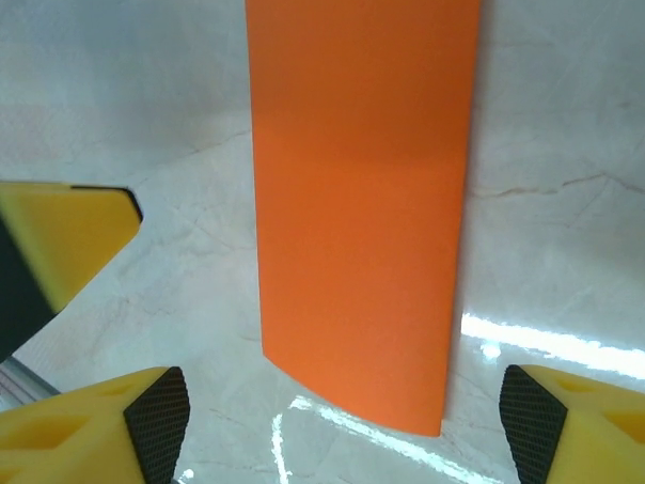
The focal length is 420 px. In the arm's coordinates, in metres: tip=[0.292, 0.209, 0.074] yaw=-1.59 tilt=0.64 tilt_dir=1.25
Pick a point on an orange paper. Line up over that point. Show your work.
Orange paper: pixel (361, 56)
Spot straight below the gripper: (447, 291)
Gap right in the image: about -0.034 m
Gap up in the image: about 0.076 m
Image right, in the arm's axes = (cos(yaw), sin(yaw)) = (cos(-1.59), sin(-1.59)) = (-0.019, -1.000)
Image up, in the arm's axes = (-sin(yaw), cos(yaw)) = (1.000, -0.019)
Move = gap right * image right + gap up * image up = -0.034 * (-0.019, -1.000) + 0.076 * (1.000, -0.019) = (0.077, 0.033) m
Goal = tip + move = (0.292, 0.209) + (0.077, 0.033) = (0.369, 0.242) m
Distance to move = sqrt(0.077^2 + 0.033^2) = 0.084 m
Already lined up (within 0.02 m)? 0.084 >= 0.02, so no
